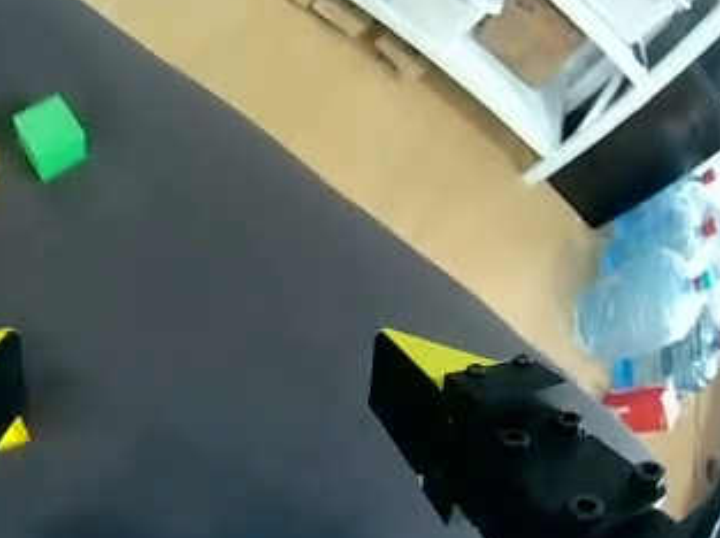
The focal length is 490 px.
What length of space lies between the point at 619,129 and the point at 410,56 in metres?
0.682

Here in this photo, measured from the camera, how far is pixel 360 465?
0.265 metres

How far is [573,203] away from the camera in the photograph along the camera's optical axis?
5.081 ft

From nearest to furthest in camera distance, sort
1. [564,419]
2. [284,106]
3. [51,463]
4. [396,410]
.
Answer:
1. [564,419]
2. [396,410]
3. [51,463]
4. [284,106]

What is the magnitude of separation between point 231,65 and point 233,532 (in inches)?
45.53

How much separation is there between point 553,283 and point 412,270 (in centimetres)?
126.3

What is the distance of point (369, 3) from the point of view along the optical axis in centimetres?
122.7

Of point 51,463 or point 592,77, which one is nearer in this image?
point 51,463

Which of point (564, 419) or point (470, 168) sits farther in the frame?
point (470, 168)

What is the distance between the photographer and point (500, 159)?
1.467 metres

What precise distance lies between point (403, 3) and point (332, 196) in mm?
1144

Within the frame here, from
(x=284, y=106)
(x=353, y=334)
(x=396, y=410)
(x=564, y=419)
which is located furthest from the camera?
(x=284, y=106)

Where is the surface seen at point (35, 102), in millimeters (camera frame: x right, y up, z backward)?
(-190, 96, -229)

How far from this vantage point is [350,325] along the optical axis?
0.933 ft

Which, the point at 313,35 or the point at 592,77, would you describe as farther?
the point at 592,77

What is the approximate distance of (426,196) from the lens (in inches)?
51.04

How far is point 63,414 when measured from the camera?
0.201 metres

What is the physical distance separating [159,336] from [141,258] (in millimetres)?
44

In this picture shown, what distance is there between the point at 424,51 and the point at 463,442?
1.361 m

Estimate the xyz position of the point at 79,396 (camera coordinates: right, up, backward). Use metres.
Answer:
(-0.132, -0.070, -0.207)

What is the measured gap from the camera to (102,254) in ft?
0.755

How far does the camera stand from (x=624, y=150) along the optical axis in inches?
51.35

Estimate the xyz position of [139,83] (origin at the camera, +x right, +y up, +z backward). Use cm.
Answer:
(-13.5, 11.4, -26.3)
